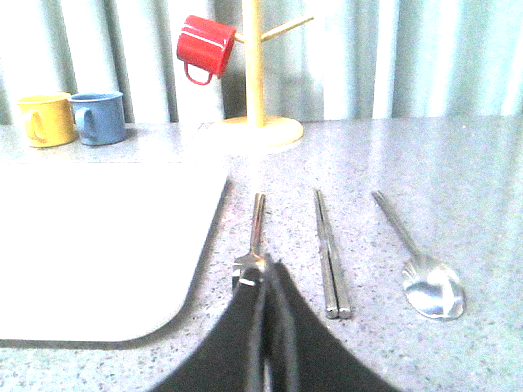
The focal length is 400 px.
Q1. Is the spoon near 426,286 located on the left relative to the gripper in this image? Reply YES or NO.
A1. NO

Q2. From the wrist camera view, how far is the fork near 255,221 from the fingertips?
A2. 0.241m

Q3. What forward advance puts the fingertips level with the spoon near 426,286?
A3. 0.130m

